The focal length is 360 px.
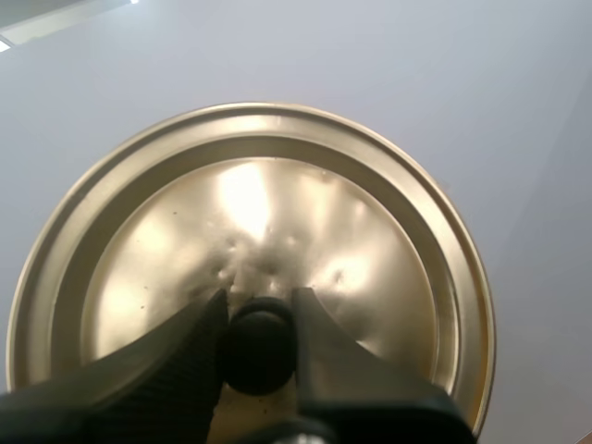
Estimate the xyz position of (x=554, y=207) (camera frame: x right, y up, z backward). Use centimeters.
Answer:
(34.9, 1.9, -49.4)

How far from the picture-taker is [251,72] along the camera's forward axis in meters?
0.381

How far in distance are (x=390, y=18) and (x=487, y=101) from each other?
0.160 metres

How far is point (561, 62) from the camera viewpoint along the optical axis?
46.9 centimetres

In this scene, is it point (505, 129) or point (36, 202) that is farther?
point (505, 129)

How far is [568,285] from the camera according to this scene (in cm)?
51.8

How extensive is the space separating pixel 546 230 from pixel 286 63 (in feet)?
1.360

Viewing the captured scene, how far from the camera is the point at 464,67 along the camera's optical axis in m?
0.436

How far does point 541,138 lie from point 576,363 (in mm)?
348

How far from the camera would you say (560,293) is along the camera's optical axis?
1.691 ft

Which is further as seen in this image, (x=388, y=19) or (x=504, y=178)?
(x=504, y=178)

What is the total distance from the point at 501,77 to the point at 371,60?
17.8cm

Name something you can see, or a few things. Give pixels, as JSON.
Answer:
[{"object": "golden lid", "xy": [277, 213]}]

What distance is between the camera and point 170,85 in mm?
364

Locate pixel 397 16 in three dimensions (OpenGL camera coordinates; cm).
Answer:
(10.9, 23.7, -41.2)

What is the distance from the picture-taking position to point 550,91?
47.0cm

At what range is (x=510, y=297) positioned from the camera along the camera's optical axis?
49.2cm

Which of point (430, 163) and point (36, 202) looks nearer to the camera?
point (36, 202)
